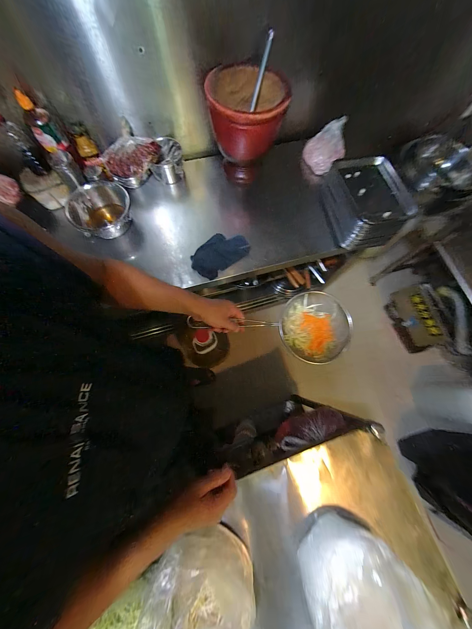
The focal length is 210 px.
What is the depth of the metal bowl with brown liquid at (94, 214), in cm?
72.7
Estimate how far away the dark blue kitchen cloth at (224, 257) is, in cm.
75.1
